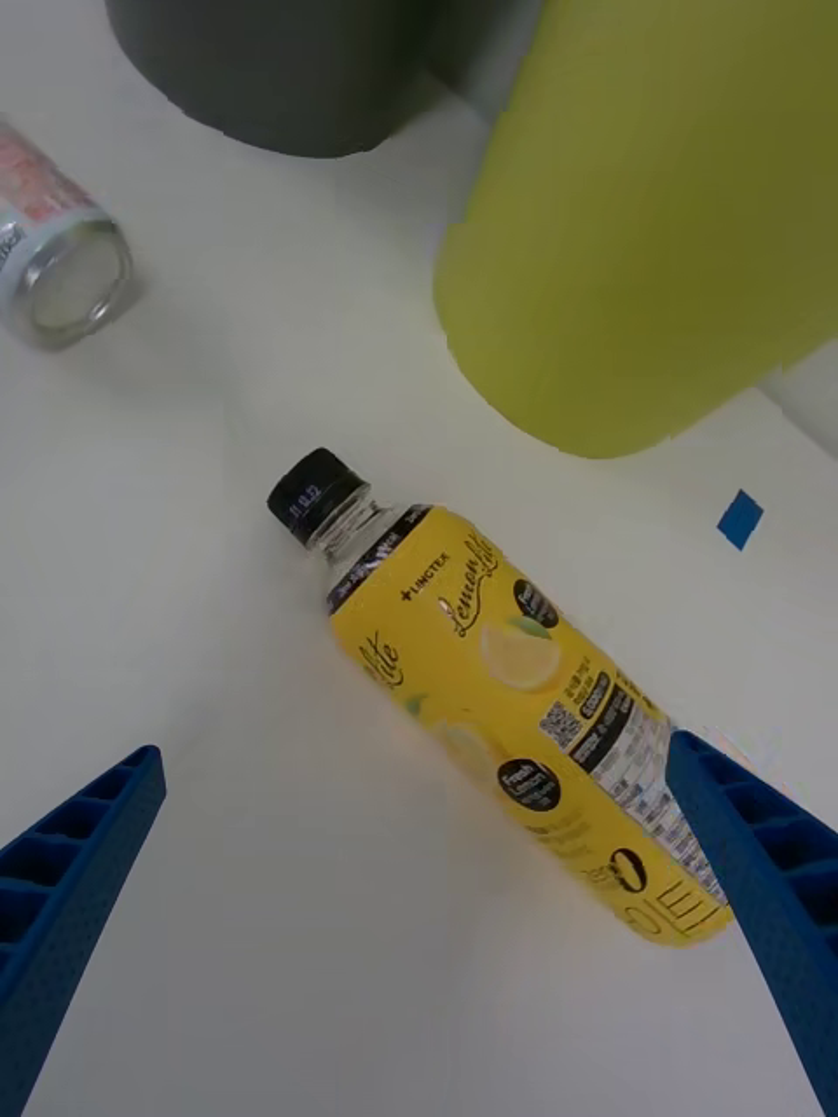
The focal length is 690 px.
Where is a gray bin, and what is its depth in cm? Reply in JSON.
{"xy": [280, 70], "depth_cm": 30.5}
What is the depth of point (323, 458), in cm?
23.6
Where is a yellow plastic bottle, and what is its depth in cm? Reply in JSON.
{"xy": [524, 716], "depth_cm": 21.4}
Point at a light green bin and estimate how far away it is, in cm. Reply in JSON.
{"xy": [645, 245], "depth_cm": 23.7}
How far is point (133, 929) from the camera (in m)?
0.204
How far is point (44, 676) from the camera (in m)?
0.219
